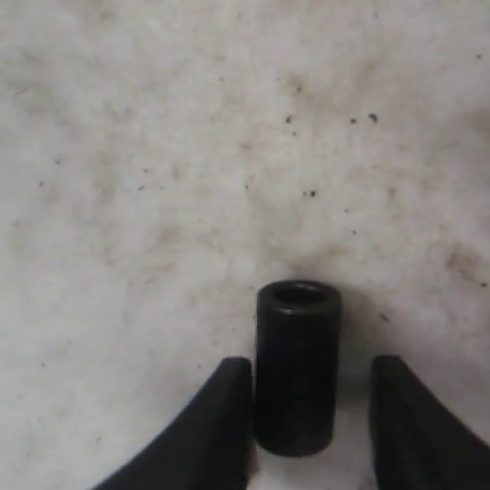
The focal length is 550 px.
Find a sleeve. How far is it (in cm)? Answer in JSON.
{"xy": [298, 336], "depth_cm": 10.6}
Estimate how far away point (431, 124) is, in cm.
10.9
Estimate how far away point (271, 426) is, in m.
0.11
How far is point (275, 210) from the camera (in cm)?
11.9
